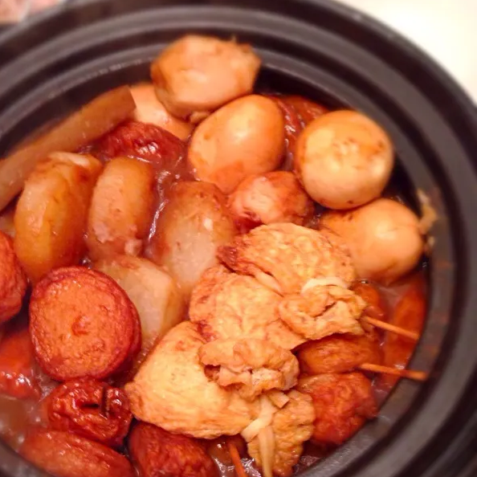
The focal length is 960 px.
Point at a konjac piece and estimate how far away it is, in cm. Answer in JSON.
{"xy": [46, 144], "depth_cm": 45.8}
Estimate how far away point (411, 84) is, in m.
0.470
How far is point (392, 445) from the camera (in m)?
0.415
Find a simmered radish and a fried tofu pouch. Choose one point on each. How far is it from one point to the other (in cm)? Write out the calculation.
Simmered radish: at (54, 213), depth ~ 43.0 cm
Fried tofu pouch: at (288, 257), depth ~ 42.1 cm
Difference across the image ~ 10.6 cm
Depth difference = 43.0 - 42.1 = 0.9 cm
Distance = sqrt(difference across the image**2 + depth difference**2) = sqrt(10.6**2 + 0.9**2) = 10.6 cm
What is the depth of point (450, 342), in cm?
42.3
